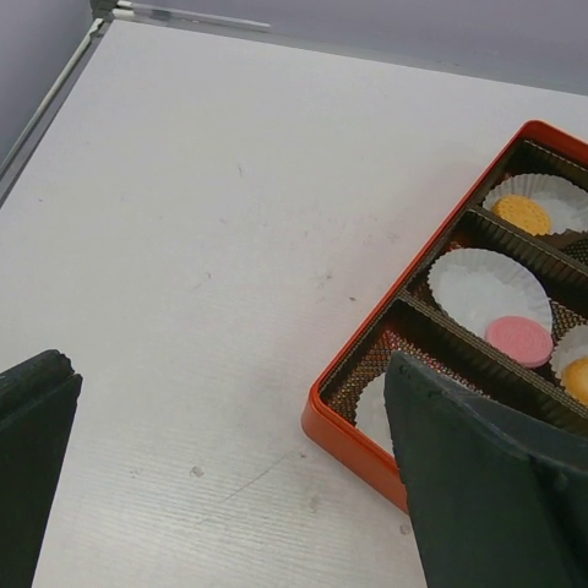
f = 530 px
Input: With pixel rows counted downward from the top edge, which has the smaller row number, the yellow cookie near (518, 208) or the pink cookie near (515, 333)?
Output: the yellow cookie
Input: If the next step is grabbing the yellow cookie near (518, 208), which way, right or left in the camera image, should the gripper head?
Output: right
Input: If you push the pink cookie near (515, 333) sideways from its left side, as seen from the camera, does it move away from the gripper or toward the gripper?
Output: away from the gripper
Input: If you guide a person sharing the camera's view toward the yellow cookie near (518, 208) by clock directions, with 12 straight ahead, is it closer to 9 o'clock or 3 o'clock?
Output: 3 o'clock
